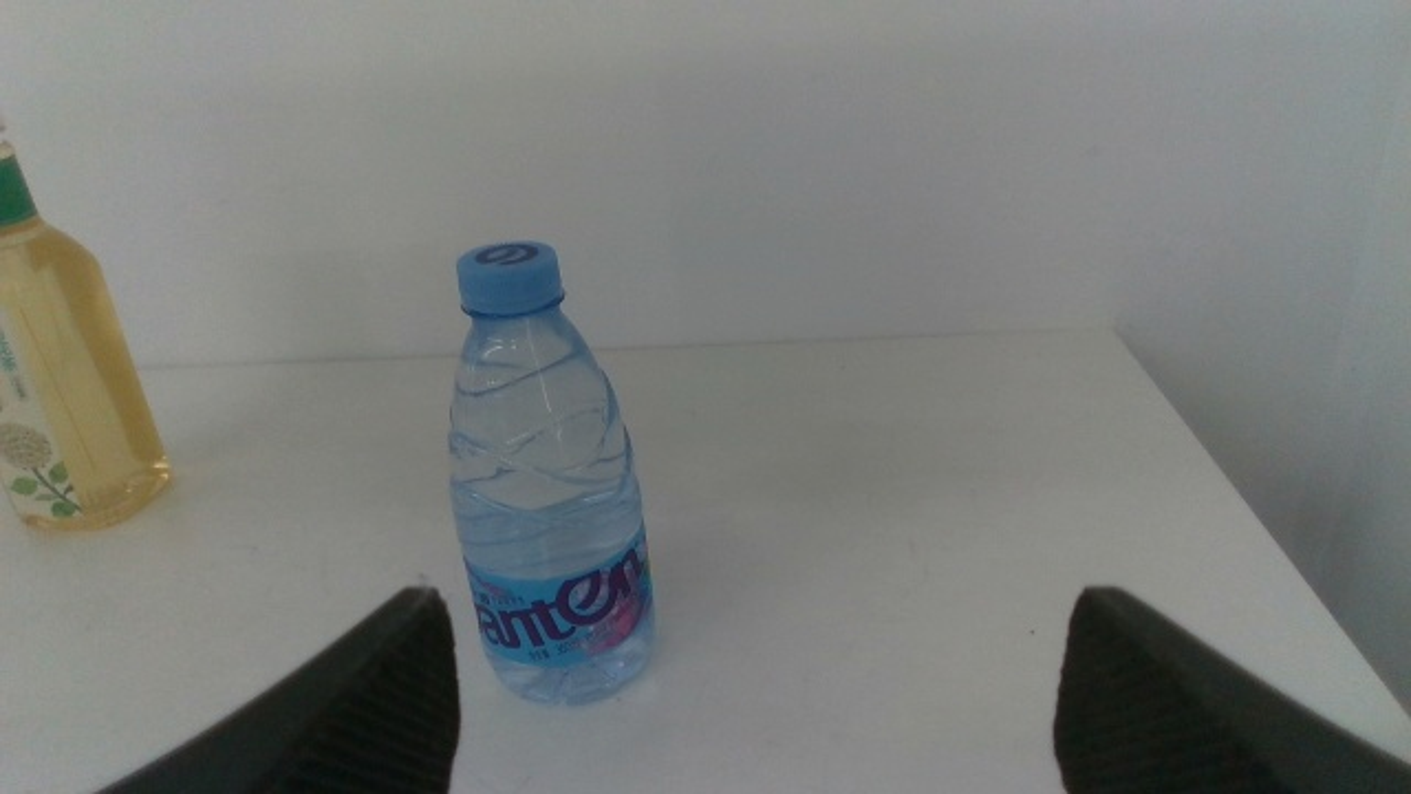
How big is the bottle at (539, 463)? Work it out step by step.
True size ≈ 16.5 cm
Edge pixels: (500, 246), (582, 700)
Size in pixels = sqrt((582 - 500)^2 + (700 - 246)^2) = 461 px
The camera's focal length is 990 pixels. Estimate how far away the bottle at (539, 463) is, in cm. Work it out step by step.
Distance = focal length * true size / size in pixels = 990 * 16.5 / 461 = 35.4 cm
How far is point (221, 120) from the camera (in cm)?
60.3
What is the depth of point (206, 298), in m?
0.661
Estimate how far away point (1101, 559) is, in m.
0.430
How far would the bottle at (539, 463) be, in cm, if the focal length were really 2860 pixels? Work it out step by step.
Distance = focal length * true size / size in pixels = 2860 * 16.5 / 461 = 102.4 cm
